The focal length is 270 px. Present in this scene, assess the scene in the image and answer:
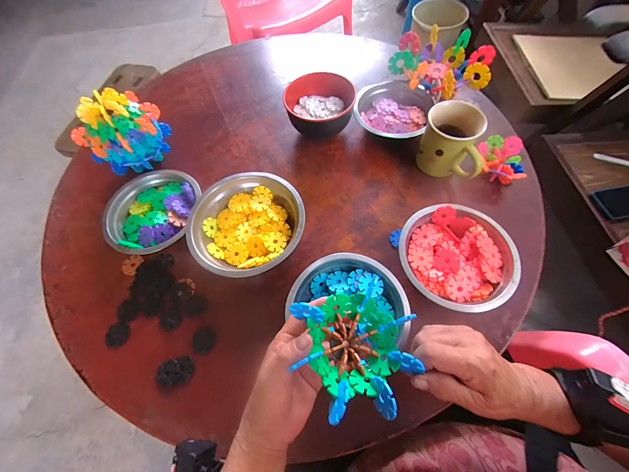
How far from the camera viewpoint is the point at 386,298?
0.354 meters

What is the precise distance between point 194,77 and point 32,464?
3.544 ft

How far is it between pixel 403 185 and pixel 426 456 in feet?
1.184

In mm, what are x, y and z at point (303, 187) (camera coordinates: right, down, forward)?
(-19, -82, 458)

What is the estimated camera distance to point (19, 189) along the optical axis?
114.6 centimetres

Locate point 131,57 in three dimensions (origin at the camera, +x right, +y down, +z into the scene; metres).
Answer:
(-0.969, -0.943, 1.454)

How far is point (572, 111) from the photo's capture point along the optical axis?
741 millimetres

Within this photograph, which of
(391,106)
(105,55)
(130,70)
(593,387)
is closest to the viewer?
(593,387)

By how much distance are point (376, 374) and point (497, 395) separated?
0.098 metres

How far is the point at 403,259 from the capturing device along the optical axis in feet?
1.161

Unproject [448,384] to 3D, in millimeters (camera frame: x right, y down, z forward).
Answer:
(115, 128, 236)

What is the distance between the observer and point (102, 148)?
16.27 inches

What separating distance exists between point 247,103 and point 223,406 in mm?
526

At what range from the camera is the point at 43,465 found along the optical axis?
0.730m

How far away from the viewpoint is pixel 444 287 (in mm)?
352

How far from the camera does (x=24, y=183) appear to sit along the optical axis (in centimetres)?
116.0

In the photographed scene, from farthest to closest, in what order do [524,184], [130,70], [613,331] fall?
[130,70] → [613,331] → [524,184]

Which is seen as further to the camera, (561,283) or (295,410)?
(561,283)

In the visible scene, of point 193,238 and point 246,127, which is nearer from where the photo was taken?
point 193,238

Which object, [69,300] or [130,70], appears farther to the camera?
[130,70]

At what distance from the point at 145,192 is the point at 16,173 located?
4.094 ft

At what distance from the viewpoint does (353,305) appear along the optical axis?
27.6 cm

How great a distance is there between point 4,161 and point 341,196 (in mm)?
1562
